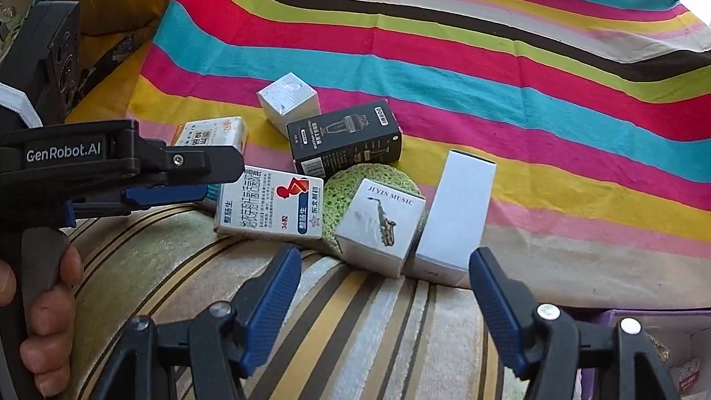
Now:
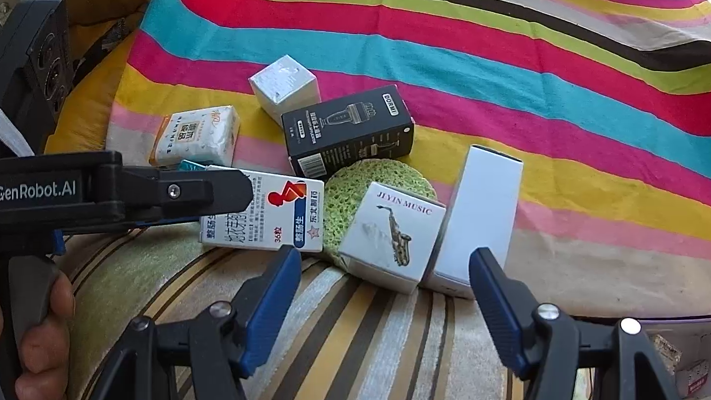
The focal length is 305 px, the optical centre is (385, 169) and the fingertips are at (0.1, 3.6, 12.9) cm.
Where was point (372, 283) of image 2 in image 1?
[363, 267]
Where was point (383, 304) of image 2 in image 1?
[372, 285]
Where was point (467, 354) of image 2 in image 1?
[445, 328]
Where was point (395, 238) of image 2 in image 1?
[382, 224]
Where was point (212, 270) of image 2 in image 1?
[223, 254]
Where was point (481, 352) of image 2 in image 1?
[458, 327]
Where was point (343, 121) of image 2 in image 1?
[340, 130]
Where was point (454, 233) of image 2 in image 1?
[434, 222]
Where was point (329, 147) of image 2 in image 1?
[328, 152]
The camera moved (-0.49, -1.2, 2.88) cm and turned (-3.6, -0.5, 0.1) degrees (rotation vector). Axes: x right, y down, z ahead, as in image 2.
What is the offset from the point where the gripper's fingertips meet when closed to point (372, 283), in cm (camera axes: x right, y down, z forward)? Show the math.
Same point in image 1: (363, 267)
Lens distortion: small
Corrected for the turn = (363, 267) rotated by (3.6, 0.5, -0.1) degrees = (366, 246)
Parallax in y = 246 − 283 = -37 px
Pixels from centre = 246 − 169 = 77 px
Depth = (focal length × move down − pixels from centre × move ahead) / parallax = (305 × (-1.2) − 77 × 2.88) / (-37) = (-366 − 221.76) / (-37) = -587.76 / (-37) = 15.9 cm
Right of the camera ≈ -0.7 cm
Down from the camera ≈ 6.2 cm
Offset = (right, down, depth) − fingertips = (-0.7, 6.2, 15.9) − (0.1, 3.6, 12.9) = (-0.8, 2.6, 3.0) cm
Between the fingers? no
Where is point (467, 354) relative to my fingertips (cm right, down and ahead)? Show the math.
Same point in image 1: (445, 328)
Lens distortion: too large to triangulate
Depth ≈ 11.9 cm
Right of the camera ≈ 3.8 cm
Down from the camera ≈ 8.6 cm
Offset = (right, down, depth) − fingertips = (3.8, 8.6, 11.9) − (0.1, 3.6, 12.9) = (3.7, 5.0, -1.0) cm
Between the fingers? no
